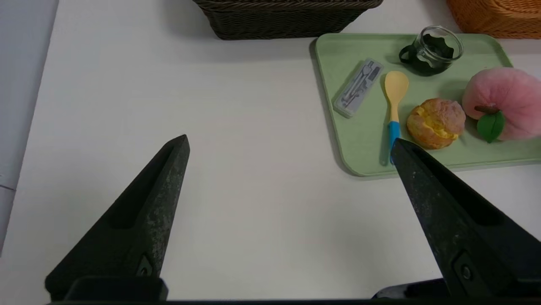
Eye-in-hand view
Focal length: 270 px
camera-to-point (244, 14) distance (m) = 0.396
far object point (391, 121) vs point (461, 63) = point (461, 63)
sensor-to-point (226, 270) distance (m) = 0.326
